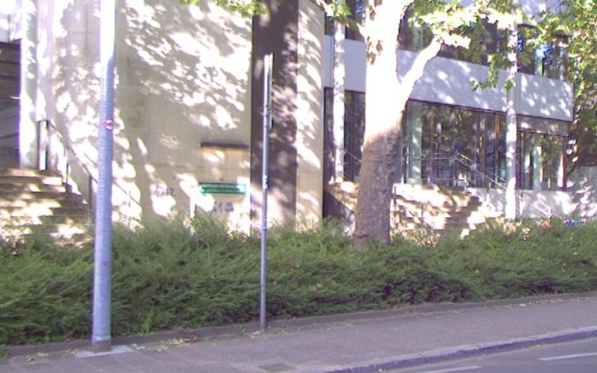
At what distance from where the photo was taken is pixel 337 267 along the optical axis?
10680 millimetres

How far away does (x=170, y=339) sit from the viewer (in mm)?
8639

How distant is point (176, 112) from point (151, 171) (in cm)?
143

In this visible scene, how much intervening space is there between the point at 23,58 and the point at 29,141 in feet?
5.50

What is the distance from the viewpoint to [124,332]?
8.55m

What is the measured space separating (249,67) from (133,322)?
1090 centimetres

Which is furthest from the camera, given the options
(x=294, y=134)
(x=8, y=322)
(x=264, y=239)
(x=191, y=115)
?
(x=294, y=134)

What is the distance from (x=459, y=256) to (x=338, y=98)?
1028 centimetres

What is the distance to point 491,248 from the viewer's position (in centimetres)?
1326

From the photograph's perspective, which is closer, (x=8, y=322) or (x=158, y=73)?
(x=8, y=322)

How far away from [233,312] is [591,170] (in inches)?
1504

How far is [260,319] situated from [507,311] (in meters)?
3.90

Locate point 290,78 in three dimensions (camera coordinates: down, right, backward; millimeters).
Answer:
(-2584, -166, -19483)

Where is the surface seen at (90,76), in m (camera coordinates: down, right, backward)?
(-2.25, -4.40, -17.07)

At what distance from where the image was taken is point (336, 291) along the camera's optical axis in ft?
33.4

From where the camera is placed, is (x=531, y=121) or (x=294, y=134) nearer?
(x=294, y=134)

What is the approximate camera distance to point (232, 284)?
31.3 feet

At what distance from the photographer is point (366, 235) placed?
37.5 ft

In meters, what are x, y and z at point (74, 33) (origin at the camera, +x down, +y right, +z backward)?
(-3.14, -4.76, -17.17)

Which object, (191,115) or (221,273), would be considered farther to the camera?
(191,115)

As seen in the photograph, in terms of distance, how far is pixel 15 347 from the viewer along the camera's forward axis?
7848mm

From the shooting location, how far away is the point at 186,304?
919cm

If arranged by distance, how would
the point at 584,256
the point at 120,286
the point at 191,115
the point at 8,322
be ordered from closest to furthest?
1. the point at 8,322
2. the point at 120,286
3. the point at 584,256
4. the point at 191,115
